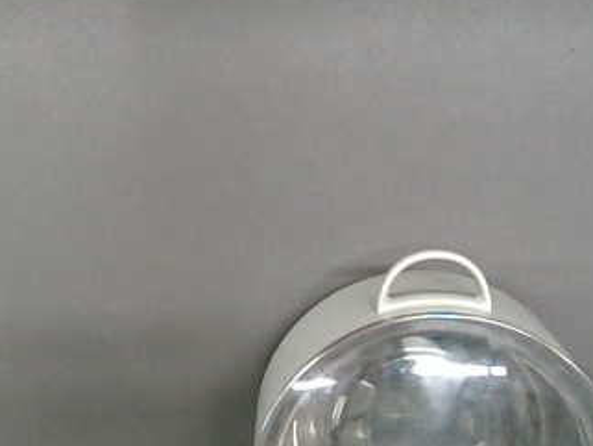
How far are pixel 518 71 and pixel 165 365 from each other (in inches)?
14.30

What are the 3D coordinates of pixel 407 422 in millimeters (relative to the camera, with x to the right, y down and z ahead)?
(88, 160, 574)

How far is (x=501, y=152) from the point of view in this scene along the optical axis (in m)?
0.559

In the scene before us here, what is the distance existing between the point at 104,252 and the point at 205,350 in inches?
4.52

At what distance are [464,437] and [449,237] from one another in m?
0.160

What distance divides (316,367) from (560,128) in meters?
0.269

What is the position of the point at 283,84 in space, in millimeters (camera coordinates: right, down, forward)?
(-11, -107, 554)

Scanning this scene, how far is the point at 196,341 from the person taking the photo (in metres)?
0.582

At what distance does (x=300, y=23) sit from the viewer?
54.8cm

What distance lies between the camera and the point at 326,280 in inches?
22.60

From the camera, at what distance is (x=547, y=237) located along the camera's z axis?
0.568m

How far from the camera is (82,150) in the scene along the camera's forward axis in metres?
0.562

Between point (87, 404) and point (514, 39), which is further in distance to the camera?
point (87, 404)

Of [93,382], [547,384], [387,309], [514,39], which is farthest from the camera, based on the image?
[93,382]

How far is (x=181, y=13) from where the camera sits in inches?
21.59

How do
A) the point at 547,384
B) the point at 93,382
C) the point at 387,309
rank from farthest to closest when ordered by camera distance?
the point at 93,382 > the point at 547,384 > the point at 387,309

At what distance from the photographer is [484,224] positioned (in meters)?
0.567

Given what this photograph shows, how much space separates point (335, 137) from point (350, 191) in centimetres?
4.3

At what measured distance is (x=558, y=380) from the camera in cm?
46.1

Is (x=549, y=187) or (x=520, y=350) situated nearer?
(x=520, y=350)

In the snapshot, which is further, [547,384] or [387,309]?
[547,384]

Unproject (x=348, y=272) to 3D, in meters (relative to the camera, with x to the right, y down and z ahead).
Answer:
(0.041, 0.040, 0.573)

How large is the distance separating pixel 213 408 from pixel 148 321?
90 millimetres
